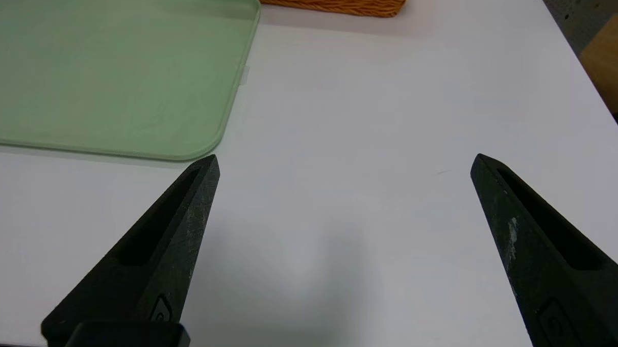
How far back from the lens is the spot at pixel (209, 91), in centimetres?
I'd estimate 33.5 cm.

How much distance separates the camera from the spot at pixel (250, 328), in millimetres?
About 216 mm.

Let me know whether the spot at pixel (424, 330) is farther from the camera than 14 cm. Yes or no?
Yes

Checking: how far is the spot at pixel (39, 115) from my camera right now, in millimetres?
306 mm from the camera.

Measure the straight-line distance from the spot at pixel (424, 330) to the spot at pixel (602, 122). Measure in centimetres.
roughly 31.1 cm

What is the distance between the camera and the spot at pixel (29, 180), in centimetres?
I'd estimate 27.0 cm.

